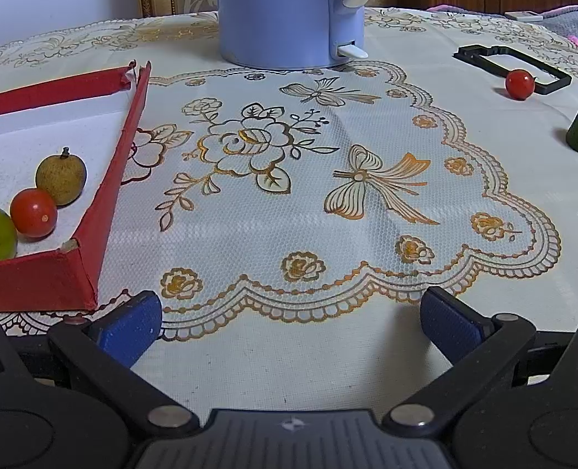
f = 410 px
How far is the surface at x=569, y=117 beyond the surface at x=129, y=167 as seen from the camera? 50 mm.
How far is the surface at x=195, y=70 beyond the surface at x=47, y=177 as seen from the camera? 163 mm.
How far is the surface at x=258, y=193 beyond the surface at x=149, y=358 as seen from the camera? 69 mm.
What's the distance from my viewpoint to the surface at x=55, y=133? About 259 mm.
